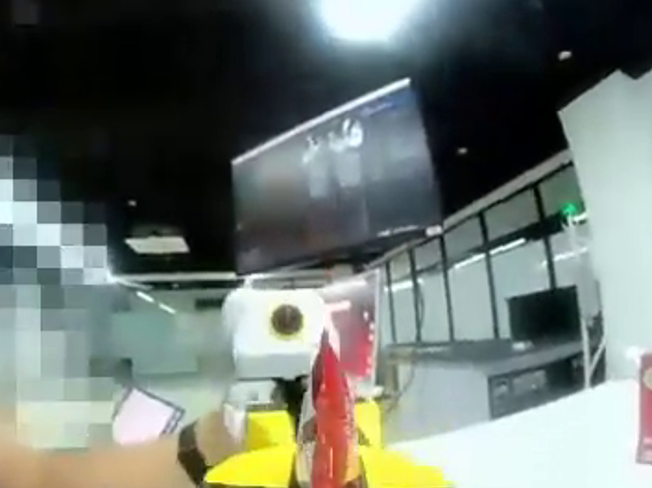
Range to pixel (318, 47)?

209.0 centimeters.

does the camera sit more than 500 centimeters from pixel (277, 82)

No.

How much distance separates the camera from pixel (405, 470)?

8.6 centimeters.

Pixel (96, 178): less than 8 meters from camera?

Yes.

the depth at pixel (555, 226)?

347.4 centimeters.

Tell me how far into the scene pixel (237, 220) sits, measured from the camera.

109.8 centimeters.

